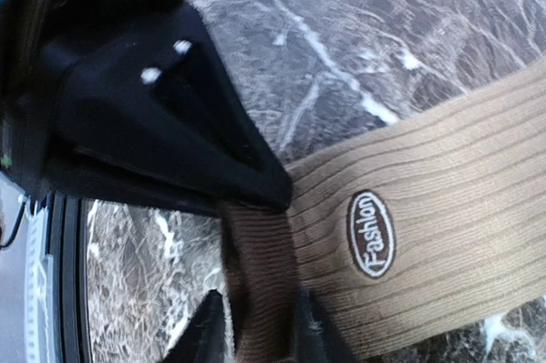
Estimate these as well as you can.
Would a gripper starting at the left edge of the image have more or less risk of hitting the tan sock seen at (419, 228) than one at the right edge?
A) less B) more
A) less
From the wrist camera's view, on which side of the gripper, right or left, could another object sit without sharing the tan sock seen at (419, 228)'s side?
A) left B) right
A) left
